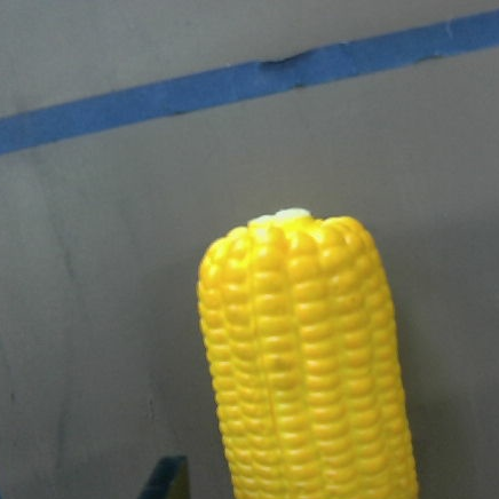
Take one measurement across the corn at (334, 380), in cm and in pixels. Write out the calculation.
True size ~ 4.7 cm
Opposite edges: (216, 397), (400, 372)
Apparent size = sqrt((400 - 216)**2 + (397 - 372)**2) = 186 px
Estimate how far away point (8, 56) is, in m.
0.155
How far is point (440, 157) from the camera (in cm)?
16.0
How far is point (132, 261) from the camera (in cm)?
16.4
